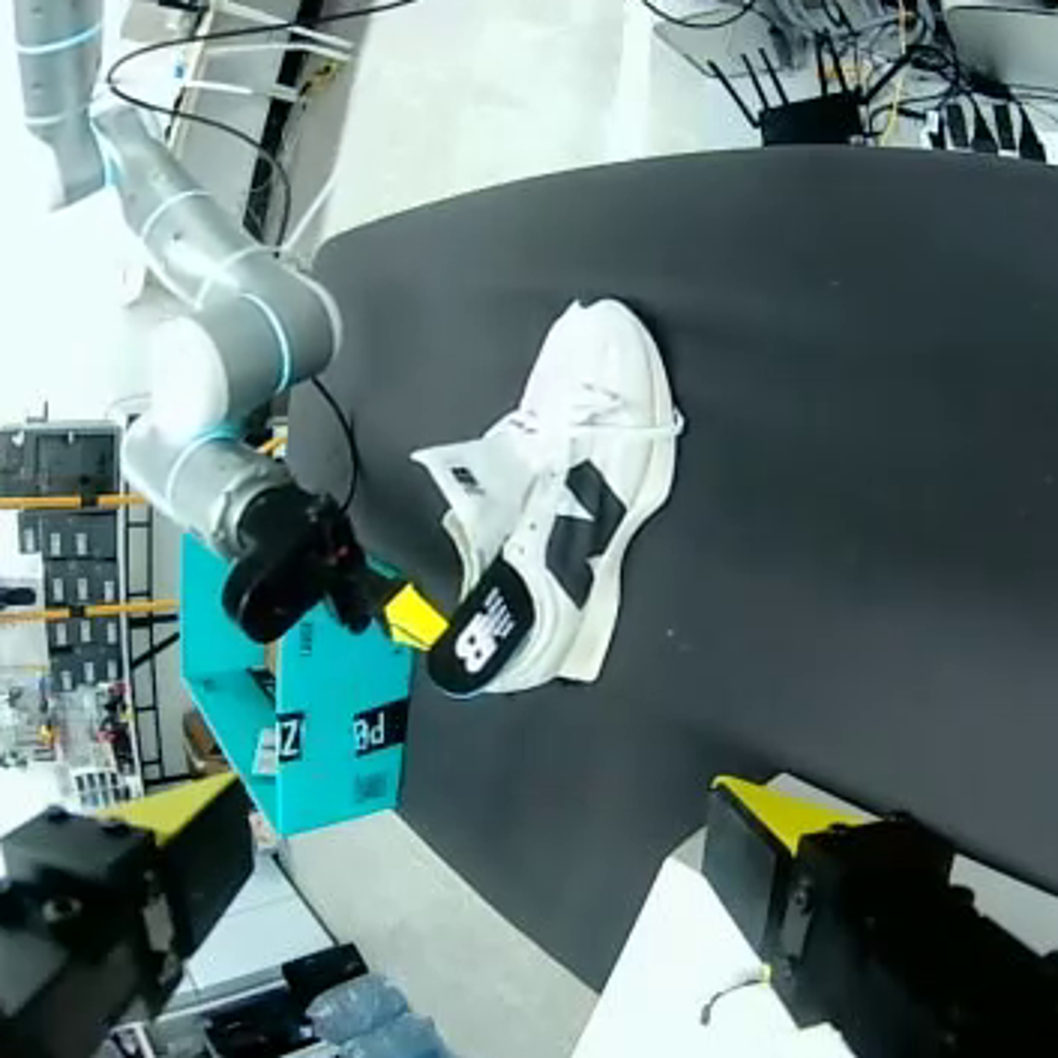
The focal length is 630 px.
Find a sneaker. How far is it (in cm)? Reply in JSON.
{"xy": [564, 478], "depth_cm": 40.7}
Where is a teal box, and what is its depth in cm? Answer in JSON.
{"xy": [331, 708], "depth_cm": 62.3}
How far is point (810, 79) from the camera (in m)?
0.779
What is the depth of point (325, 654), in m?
0.598
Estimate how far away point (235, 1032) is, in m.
2.161
